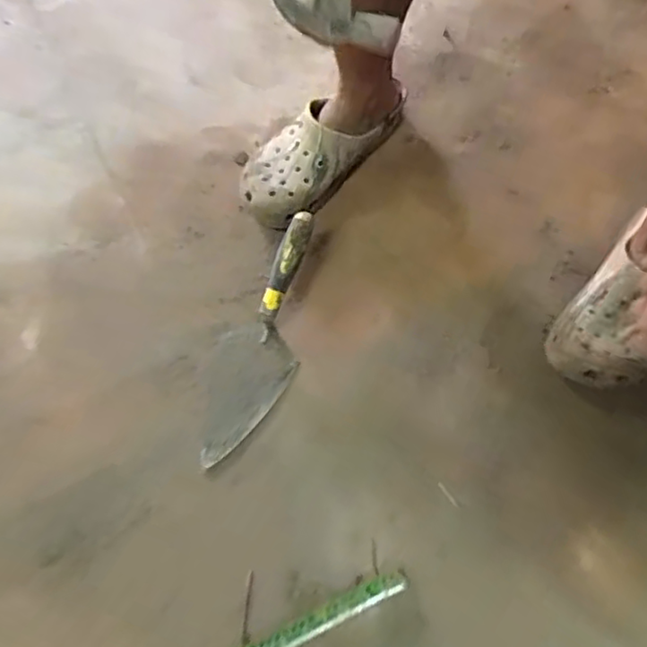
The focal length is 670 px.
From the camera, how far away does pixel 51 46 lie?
1067 mm

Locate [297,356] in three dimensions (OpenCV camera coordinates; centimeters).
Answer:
(-3.5, 4.3, 87.5)

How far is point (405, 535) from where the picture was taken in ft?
2.63

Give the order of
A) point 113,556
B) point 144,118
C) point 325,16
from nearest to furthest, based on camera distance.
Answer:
point 325,16 → point 113,556 → point 144,118

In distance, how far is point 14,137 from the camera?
3.382 ft

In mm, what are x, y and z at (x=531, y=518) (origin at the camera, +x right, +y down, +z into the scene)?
(254, 237, 813)

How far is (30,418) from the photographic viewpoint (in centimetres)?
86.0

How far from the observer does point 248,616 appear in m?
0.77

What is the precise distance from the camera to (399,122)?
991mm

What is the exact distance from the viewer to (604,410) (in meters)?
0.85

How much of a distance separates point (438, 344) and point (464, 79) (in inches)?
17.20

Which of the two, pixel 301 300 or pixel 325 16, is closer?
pixel 325 16

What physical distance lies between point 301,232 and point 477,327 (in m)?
0.26

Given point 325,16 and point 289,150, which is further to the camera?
point 289,150

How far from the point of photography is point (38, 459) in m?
0.84

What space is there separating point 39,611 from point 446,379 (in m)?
0.55

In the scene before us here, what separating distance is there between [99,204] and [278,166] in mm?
277

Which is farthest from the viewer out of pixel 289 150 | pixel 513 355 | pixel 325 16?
pixel 289 150

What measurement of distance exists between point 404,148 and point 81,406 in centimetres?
57.7

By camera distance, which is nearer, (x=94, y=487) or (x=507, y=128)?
(x=94, y=487)

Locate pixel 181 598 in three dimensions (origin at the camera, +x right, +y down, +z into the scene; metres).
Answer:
(-0.166, 0.320, 0.778)

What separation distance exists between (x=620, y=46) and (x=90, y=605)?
1.06 metres

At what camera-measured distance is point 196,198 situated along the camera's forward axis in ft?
3.26
